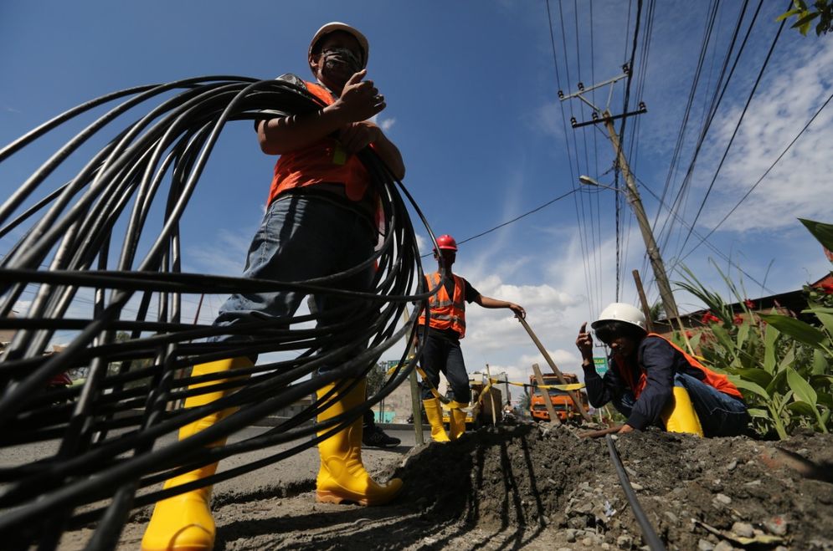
Question: Give me the depth of the white hard hat at (x=621, y=315). Measure in cm.
Answer: approximately 279 cm

Question: I'm wondering how far the point at (x=352, y=200) is from the white hard hat at (x=621, y=315). Measure in cm.
Answer: approximately 186 cm

Question: I'd like the distance from the camera to the point at (x=315, y=228). Measure in cm.
Answer: approximately 159 cm

Question: I'd like the distance from the camera to the point at (x=352, y=200). Measure in cm.
Answer: approximately 170 cm

Question: how far apart the point at (x=315, y=228) and the point at (x=358, y=94)
Measure in cm.
Answer: approximately 46 cm

Question: Please tell me whether the point at (x=358, y=94) or the point at (x=335, y=63) is farther from the camera.
Answer: the point at (x=335, y=63)

